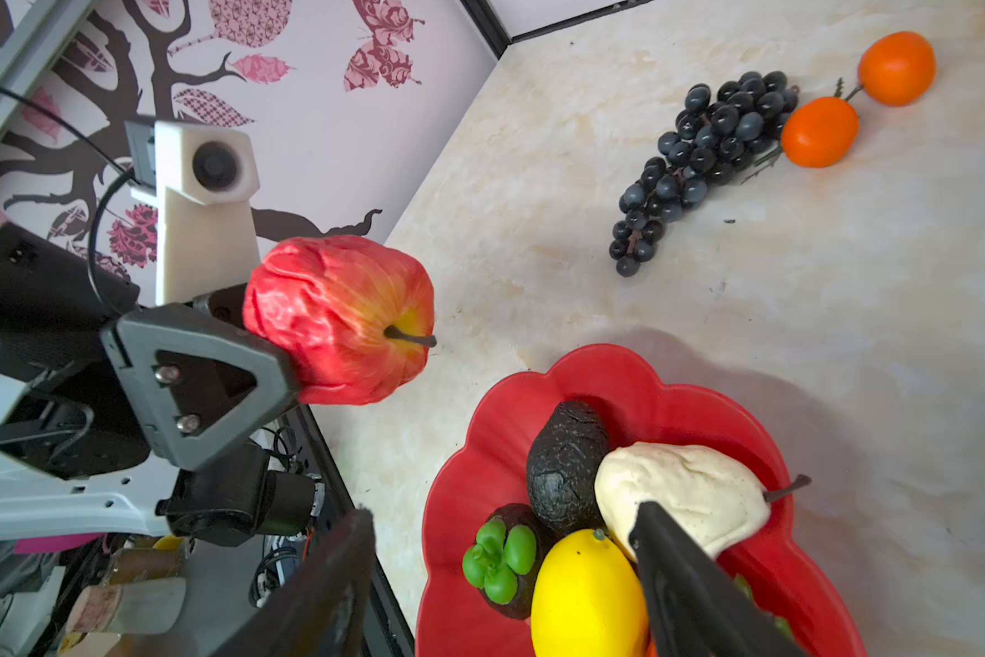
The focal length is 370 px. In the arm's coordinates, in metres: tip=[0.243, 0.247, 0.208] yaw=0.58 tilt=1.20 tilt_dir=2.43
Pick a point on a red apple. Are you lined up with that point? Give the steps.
Red apple: at (338, 299)
Spot straight below the gripper: (697, 580)
Offset right in the image ≈ -0.042 m
Offset up in the image ≈ 0.063 m
Image right, in the arm's axes = (cos(yaw), sin(yaw)) = (cos(0.58), sin(0.58)) = (0.836, 0.548)
Image up, in the arm's axes = (-sin(yaw), cos(yaw)) = (-0.548, 0.836)
Move = offset right × image right + offset up × image up = -0.042 × (0.836, 0.548) + 0.063 × (-0.548, 0.836) = (-0.070, 0.030) m
New position = tip + move = (0.243, 0.247) + (-0.070, 0.030) = (0.173, 0.277) m
Length of the move = √((-0.070)² + 0.030²) = 0.076 m
Lined up (within 0.02 m)? 0.076 ≥ 0.02, so no
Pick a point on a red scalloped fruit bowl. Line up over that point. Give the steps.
Red scalloped fruit bowl: at (601, 375)
Spot straight below the gripper: (697, 580)
Offset right in the image ≈ -0.022 m
Offset up in the image ≈ 0.114 m
Image right, in the arm's axes = (cos(yaw), sin(yaw)) = (cos(0.58), sin(0.58)) = (0.836, 0.548)
Image up, in the arm's axes = (-sin(yaw), cos(yaw)) = (-0.548, 0.836)
Move = offset right × image right + offset up × image up = -0.022 × (0.836, 0.548) + 0.114 × (-0.548, 0.836) = (-0.081, 0.083) m
New position = tip + move = (0.243, 0.247) + (-0.081, 0.083) = (0.162, 0.330) m
Length of the move = √((-0.081)² + 0.083²) = 0.116 m
Lined up to begin with (within 0.02 m)? 0.116 ≥ 0.02, so no
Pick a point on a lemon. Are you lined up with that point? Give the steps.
Lemon: at (590, 609)
Spot straight below the gripper: (697, 580)
Offset right in the image ≈ -0.038 m
Offset up in the image ≈ -0.014 m
Image right, in the arm's axes = (cos(yaw), sin(yaw)) = (cos(0.58), sin(0.58)) = (0.836, 0.548)
Image up, in the arm's axes = (-sin(yaw), cos(yaw)) = (-0.548, 0.836)
Move = offset right × image right + offset up × image up = -0.038 × (0.836, 0.548) + (-0.014) × (-0.548, 0.836) = (-0.024, -0.033) m
New position = tip + move = (0.243, 0.247) + (-0.024, -0.033) = (0.219, 0.214) m
Length of the move = √((-0.024)² + (-0.033)²) = 0.041 m
Lined up (within 0.02 m)? 0.041 ≥ 0.02, so no
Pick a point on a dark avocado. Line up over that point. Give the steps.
Dark avocado: at (567, 451)
Spot straight below the gripper: (697, 580)
Offset right in the image ≈ -0.048 m
Offset up in the image ≈ 0.064 m
Image right, in the arm's axes = (cos(yaw), sin(yaw)) = (cos(0.58), sin(0.58)) = (0.836, 0.548)
Image up, in the arm's axes = (-sin(yaw), cos(yaw)) = (-0.548, 0.836)
Move = offset right × image right + offset up × image up = -0.048 × (0.836, 0.548) + 0.064 × (-0.548, 0.836) = (-0.075, 0.027) m
New position = tip + move = (0.243, 0.247) + (-0.075, 0.027) = (0.168, 0.274) m
Length of the move = √((-0.075)² + 0.027²) = 0.080 m
Lined up to begin with (within 0.02 m)? 0.080 ≥ 0.02, so no
